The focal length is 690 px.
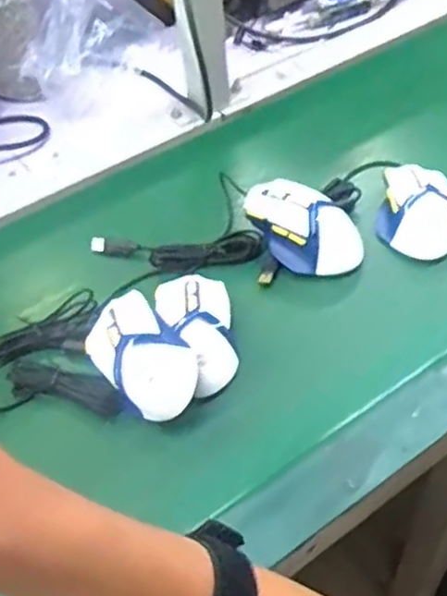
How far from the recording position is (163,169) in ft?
2.68

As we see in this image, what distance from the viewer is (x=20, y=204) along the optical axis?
82.3 cm

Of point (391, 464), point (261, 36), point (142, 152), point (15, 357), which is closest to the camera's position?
point (391, 464)

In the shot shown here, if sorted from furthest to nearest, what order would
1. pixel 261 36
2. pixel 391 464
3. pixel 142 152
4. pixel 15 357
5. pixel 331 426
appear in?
pixel 261 36 → pixel 142 152 → pixel 15 357 → pixel 331 426 → pixel 391 464

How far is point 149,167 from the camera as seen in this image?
81.8cm

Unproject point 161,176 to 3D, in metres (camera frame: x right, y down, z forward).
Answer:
(-0.070, -0.138, 0.812)

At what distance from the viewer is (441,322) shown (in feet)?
2.06

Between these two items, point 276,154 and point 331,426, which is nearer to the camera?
point 331,426

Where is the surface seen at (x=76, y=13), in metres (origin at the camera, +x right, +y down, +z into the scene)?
(-0.178, -0.346, 0.886)

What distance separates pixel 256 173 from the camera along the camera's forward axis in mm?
828

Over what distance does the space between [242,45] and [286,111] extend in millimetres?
166

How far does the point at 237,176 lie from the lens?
32.18 inches

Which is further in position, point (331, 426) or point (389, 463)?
point (331, 426)

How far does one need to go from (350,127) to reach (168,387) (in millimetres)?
458

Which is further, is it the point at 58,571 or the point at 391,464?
the point at 391,464

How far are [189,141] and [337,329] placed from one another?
332 mm

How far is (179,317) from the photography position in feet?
1.98

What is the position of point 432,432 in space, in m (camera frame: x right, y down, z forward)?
(0.166, 0.107, 0.531)

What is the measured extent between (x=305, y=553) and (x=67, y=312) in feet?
1.03

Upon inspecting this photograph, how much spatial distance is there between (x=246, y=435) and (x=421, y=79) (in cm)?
53.2

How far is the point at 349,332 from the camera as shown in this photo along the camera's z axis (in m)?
0.63

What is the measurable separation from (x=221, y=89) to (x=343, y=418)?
465 millimetres

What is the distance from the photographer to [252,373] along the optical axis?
1.949ft
